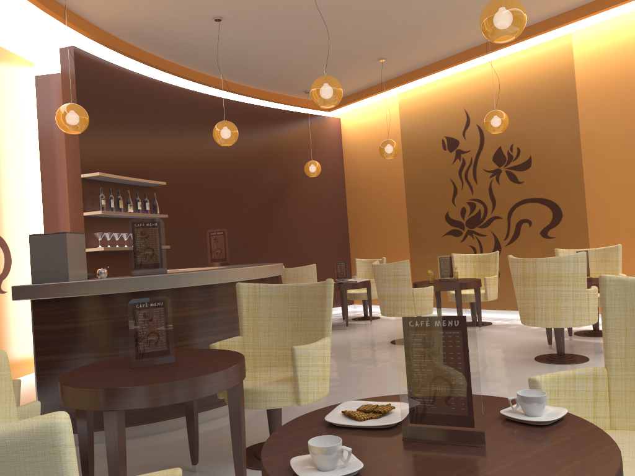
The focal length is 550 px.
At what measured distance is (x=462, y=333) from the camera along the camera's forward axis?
1.37 meters

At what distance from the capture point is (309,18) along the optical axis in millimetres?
6630

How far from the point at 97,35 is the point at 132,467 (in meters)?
5.14

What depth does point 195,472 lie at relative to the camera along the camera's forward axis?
3069 mm

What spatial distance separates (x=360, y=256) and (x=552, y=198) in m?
3.94

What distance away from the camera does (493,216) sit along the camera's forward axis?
8.38 metres

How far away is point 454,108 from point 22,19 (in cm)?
613

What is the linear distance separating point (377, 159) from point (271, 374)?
735cm

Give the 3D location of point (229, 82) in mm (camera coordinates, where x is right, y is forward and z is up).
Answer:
(-1411, 8782, 2481)

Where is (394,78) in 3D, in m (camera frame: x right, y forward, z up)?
(1.29, 9.21, 2.68)

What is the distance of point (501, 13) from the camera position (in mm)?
3525

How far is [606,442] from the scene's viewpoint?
1.31 metres

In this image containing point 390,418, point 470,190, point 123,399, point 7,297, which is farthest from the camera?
point 470,190

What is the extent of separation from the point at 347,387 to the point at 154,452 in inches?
71.2

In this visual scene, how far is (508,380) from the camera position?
4567mm

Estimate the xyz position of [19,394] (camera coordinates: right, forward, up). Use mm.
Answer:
(-1411, 2604, -741)

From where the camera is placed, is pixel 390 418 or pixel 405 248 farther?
pixel 405 248

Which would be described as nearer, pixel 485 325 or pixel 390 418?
pixel 390 418

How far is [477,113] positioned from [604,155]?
6.81 ft

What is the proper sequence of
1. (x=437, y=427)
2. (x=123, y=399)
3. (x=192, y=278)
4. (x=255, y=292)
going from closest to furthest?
(x=437, y=427), (x=123, y=399), (x=255, y=292), (x=192, y=278)

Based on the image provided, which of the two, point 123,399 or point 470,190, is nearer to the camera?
point 123,399

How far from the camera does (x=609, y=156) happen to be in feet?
23.2

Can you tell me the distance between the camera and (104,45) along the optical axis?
21.8 feet
